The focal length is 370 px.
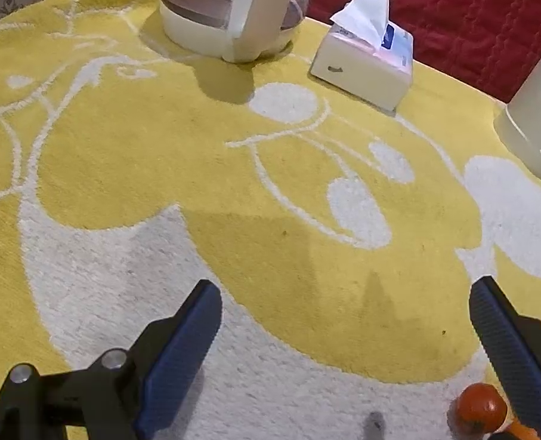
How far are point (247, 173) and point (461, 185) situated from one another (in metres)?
0.19

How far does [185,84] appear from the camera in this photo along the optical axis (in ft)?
0.89

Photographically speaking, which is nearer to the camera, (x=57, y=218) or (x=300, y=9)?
(x=57, y=218)

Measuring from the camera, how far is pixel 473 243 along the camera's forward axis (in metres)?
0.25

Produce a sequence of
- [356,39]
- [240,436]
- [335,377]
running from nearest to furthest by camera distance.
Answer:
[240,436] → [335,377] → [356,39]

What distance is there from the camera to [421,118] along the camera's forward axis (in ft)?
1.14

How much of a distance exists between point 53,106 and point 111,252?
0.12 m

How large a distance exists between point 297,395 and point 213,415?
40 millimetres

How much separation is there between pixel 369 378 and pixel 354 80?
0.27 metres

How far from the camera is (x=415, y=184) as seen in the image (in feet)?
0.87

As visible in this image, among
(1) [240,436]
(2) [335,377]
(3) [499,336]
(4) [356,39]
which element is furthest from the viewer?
(4) [356,39]

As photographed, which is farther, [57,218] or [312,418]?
[57,218]

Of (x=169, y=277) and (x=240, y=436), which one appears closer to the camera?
(x=240, y=436)

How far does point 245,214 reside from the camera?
214mm

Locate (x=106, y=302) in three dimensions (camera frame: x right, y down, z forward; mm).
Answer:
(-79, 40, 159)

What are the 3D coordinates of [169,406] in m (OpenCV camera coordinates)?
(-0.027, 0.047, 0.082)

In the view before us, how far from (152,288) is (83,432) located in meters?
0.08

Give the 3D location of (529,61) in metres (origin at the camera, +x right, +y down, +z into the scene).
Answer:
(0.652, -0.404, 0.700)

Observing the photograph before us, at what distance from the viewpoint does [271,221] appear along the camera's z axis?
21.6cm

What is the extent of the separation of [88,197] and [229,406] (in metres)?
0.13

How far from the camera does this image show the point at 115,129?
22.0cm

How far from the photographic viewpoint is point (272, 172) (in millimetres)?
239

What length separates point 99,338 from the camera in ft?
0.48
